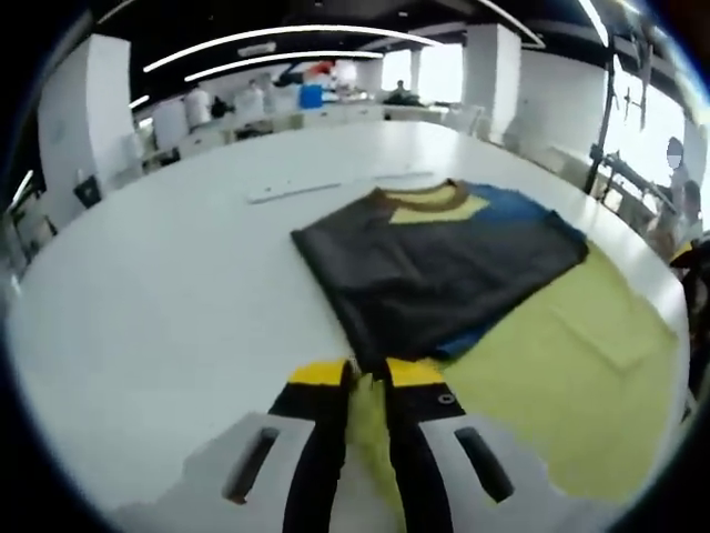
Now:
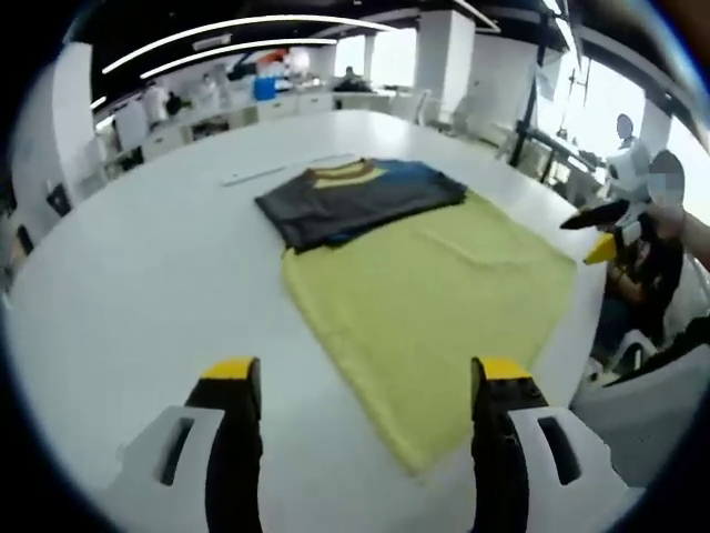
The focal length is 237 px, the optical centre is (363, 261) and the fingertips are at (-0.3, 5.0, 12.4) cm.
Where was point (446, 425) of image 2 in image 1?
out of view
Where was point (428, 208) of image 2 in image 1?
[560, 272]
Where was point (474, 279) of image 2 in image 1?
[625, 395]
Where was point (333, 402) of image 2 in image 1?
out of view
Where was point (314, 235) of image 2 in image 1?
[408, 339]
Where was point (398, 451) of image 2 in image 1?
out of view
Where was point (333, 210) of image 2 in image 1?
[432, 274]
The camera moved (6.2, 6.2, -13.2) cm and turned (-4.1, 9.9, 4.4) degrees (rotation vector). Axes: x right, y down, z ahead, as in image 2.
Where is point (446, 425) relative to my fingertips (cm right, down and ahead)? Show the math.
Match in image 1: out of view, so can't triangulate
Depth by eye ~ 13.2 cm
Right of the camera ~ 6.0 cm
Down from the camera ~ 11.8 cm
From the fingertips = (right, down, depth) - fingertips = (6.0, 11.8, 13.2) - (-0.3, 5.0, 12.4) = (6.3, 6.8, 0.8) cm
Between the fingers? no
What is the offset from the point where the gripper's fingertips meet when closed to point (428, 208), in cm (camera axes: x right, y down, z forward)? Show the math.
Match in image 1: (560, 272)
Lens distortion: too large to triangulate
Depth by eye ~ 33.1 cm
Right of the camera ~ 9.5 cm
Down from the camera ~ -7.8 cm
From the fingertips = (right, down, depth) - fingertips = (9.5, -7.8, 33.1) - (-0.3, 5.0, 12.4) = (9.8, -12.8, 20.7) cm
Between the fingers? no
